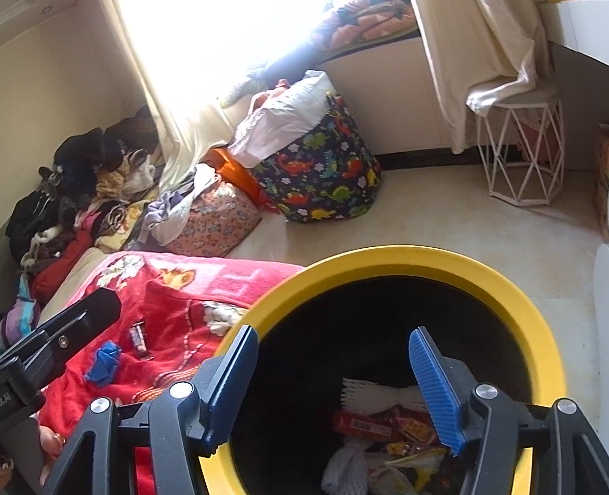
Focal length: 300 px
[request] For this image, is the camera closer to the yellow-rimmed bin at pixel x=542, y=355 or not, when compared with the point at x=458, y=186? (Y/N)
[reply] Y
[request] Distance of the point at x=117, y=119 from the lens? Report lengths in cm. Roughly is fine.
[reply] The camera is 208 cm from the point at x=117, y=119.
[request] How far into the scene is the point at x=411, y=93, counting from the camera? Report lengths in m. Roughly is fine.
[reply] It's about 1.11 m away.
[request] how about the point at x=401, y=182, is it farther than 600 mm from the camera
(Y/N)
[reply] Y
